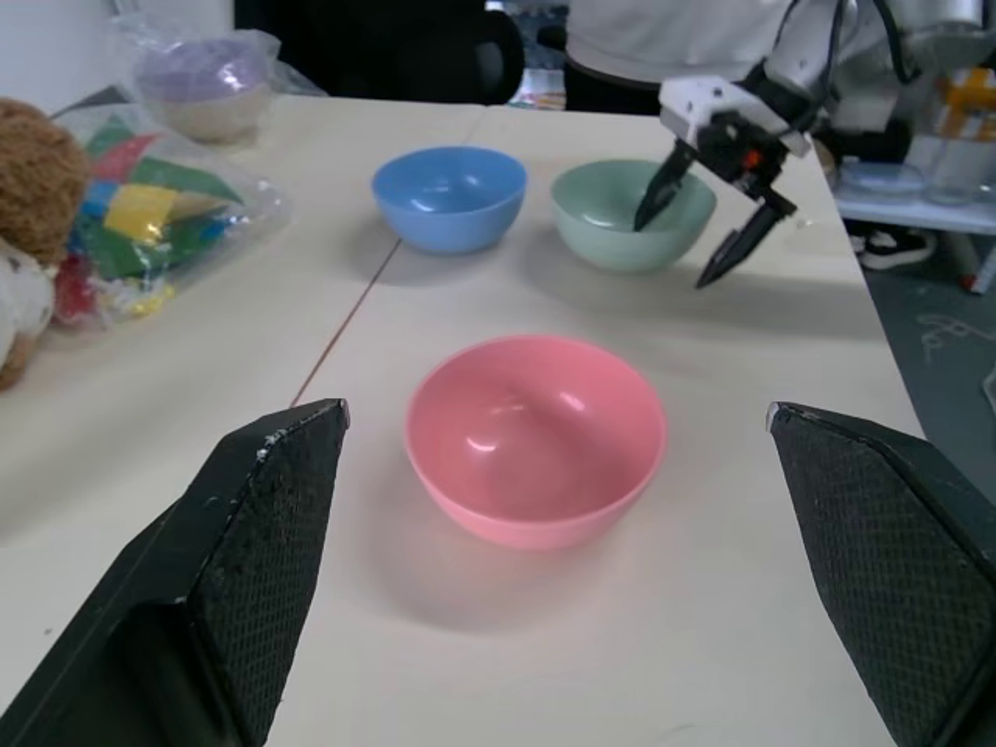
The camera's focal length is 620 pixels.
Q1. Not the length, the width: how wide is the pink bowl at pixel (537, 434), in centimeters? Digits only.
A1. 12.1

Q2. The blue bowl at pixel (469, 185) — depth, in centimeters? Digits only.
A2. 51.9

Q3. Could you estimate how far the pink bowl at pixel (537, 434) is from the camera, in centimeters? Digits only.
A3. 33.9

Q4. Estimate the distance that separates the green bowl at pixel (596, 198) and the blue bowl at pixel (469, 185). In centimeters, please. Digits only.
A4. 10.7

